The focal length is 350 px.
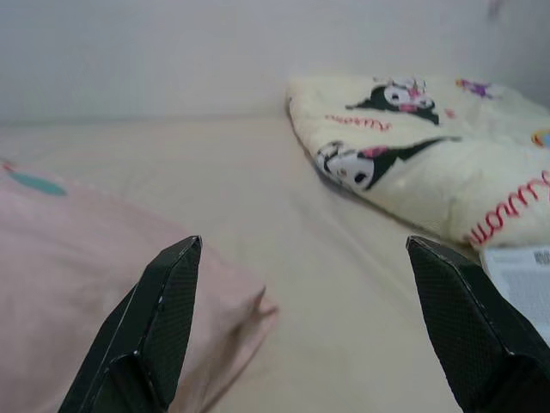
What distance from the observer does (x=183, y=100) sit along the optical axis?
2.977 feet

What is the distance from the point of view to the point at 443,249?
97 millimetres

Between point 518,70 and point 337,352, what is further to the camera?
point 518,70

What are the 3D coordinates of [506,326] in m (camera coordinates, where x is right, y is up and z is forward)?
(0.047, -0.025, 0.070)

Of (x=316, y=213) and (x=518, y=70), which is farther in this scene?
(x=518, y=70)

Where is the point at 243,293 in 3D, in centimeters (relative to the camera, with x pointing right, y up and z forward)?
(-3.4, -9.8, 37.6)

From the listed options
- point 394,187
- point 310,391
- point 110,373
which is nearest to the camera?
point 110,373

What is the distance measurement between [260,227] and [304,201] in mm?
100

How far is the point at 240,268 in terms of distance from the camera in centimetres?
42.7

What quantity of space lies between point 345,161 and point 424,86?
0.51 meters

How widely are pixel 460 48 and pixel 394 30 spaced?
8.07 inches

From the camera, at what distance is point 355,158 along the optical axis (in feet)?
1.80

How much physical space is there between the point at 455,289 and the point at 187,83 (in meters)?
0.91

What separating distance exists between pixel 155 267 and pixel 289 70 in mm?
903

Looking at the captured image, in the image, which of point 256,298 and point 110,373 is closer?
point 110,373

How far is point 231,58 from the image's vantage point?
0.88 m

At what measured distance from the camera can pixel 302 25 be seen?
0.86m

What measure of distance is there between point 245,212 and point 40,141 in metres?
0.56

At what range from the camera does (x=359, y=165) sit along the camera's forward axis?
54.0cm

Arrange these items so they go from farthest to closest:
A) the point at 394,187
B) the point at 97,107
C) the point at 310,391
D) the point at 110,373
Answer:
the point at 97,107 > the point at 394,187 > the point at 310,391 > the point at 110,373

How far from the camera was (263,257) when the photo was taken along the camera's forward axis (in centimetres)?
45.2

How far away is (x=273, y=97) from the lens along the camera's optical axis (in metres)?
0.94

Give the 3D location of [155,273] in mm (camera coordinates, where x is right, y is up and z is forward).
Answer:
(-29, -17, 85)
